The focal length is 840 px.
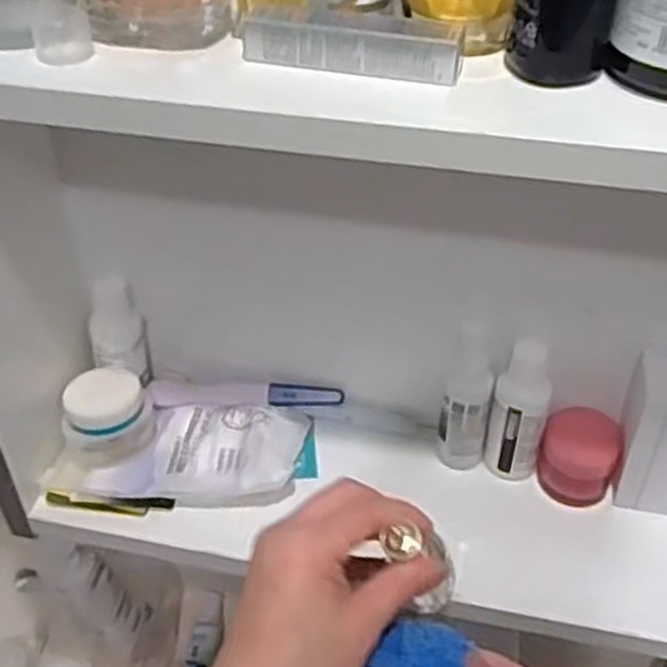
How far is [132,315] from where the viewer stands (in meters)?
0.555

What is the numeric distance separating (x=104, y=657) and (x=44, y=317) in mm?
340

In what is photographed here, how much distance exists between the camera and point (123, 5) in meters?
0.389

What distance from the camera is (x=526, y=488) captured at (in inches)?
21.84

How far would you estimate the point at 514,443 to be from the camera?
1.736ft

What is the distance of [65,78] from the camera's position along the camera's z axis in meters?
0.363

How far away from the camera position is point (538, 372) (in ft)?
1.639

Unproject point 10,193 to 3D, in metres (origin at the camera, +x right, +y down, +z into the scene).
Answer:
(-0.176, -0.078, 0.453)

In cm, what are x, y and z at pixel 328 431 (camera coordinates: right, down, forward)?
(-0.4, 6.5, 58.2)

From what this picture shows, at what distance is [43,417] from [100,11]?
0.265 m

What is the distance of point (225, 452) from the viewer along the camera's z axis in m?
0.554

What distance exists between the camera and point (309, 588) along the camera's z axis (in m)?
0.362

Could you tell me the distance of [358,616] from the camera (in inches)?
14.61

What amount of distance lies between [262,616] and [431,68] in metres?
0.240

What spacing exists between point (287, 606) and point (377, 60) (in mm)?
232

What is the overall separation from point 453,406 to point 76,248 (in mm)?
256

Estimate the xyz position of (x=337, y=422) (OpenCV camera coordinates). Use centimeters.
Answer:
(0.2, 5.9, 58.6)
